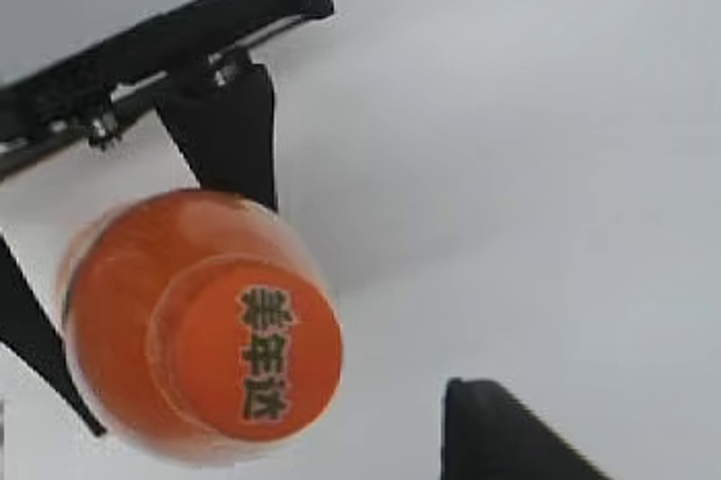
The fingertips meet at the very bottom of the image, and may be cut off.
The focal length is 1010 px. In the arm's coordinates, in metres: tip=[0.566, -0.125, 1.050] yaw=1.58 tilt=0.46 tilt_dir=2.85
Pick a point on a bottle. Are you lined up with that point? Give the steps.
Bottle: pixel (204, 347)
Spot straight below the gripper: (183, 408)
Error right in the image ≈ 0.003 m
Error up in the image ≈ 0.010 m
Image right, in the arm's axes = (cos(yaw), sin(yaw)) = (cos(1.58), sin(1.58)) = (-0.009, 1.000)
Image up, in the arm's axes = (-sin(yaw), cos(yaw)) = (-1.000, -0.009)
Move = error right · image right + error up · image up = 0.003 · (-0.009, 1.000) + 0.010 · (-1.000, -0.009) = (-0.010, 0.003) m
Goal = tip + move = (0.566, -0.125) + (-0.010, 0.003) = (0.556, -0.122) m
Distance to move = √((-0.010)² + 0.003²) = 0.010 m
Lined up (within 0.02 m)? 0.010 < 0.02, so yes
